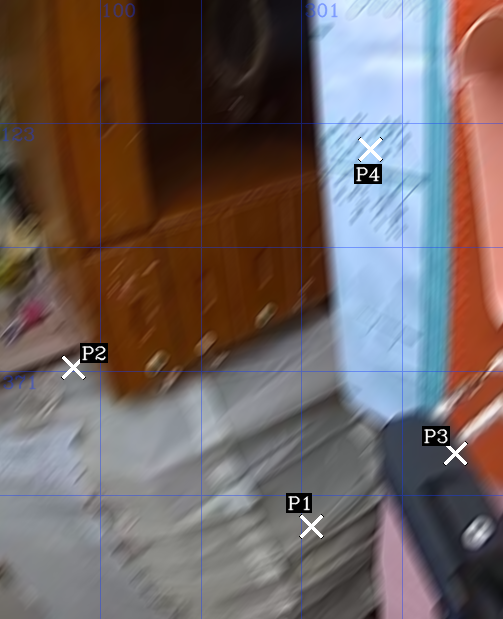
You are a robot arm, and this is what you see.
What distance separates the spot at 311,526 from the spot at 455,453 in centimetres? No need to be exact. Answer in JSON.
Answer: {"result_cm": 150}
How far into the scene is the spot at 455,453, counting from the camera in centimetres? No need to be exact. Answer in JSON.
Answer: {"result_cm": 12}
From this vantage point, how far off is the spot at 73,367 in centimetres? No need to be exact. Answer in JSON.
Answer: {"result_cm": 134}
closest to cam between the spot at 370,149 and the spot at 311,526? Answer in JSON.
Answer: {"result": "spot at 370,149"}
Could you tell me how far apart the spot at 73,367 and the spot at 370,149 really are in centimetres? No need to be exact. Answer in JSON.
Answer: {"result_cm": 115}
